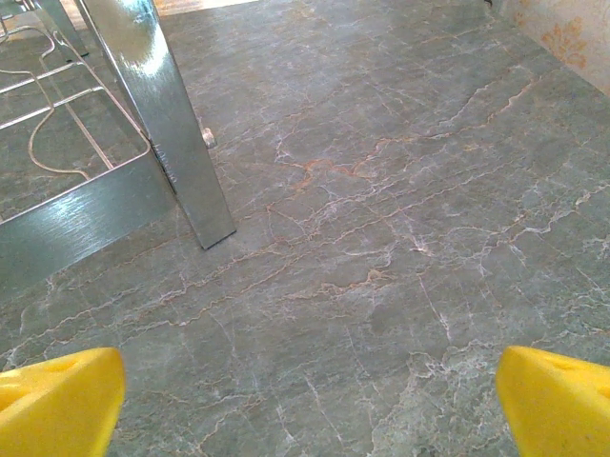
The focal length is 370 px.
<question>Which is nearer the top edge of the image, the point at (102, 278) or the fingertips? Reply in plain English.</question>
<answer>The point at (102, 278) is closer to the top edge than the fingertips.</answer>
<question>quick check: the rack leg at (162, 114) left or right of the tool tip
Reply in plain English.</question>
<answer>I'm going with left.</answer>
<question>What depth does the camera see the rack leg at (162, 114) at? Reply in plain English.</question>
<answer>It's about 14.0 centimetres away.</answer>
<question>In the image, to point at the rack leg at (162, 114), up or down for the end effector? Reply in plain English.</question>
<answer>Up, as the camera sees it.</answer>
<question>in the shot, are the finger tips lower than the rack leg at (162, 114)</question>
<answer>Yes.</answer>
